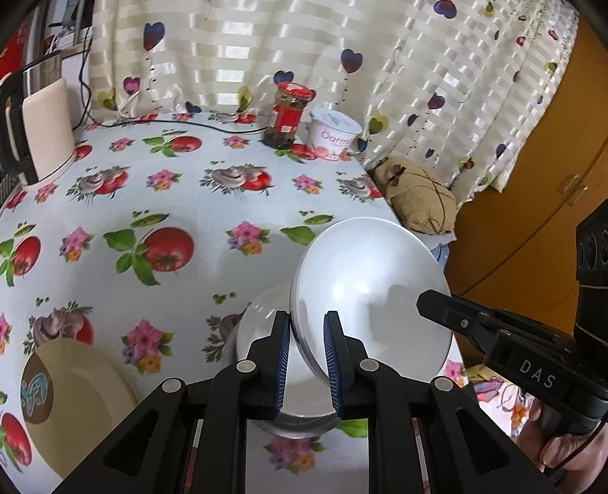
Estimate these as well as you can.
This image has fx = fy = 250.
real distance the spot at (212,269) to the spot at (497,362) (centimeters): 27.3
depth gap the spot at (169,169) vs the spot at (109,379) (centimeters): 21.0
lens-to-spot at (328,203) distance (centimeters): 40.7
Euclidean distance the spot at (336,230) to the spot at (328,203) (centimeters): 27.1
